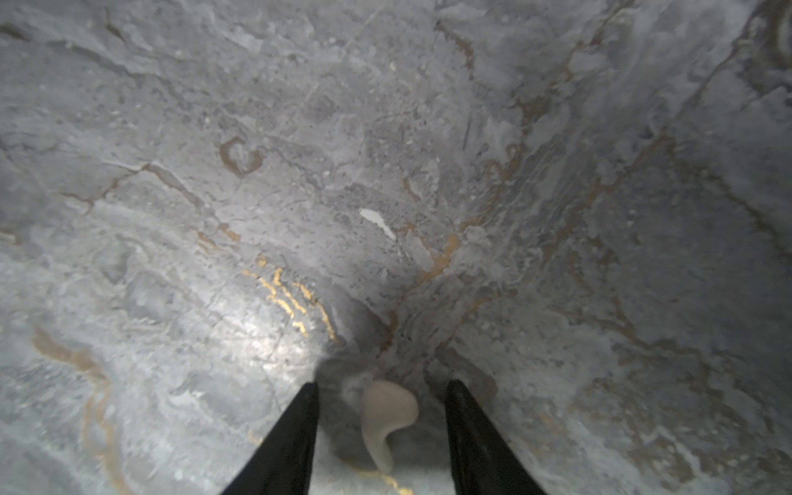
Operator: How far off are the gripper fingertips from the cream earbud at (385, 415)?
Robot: 6 mm
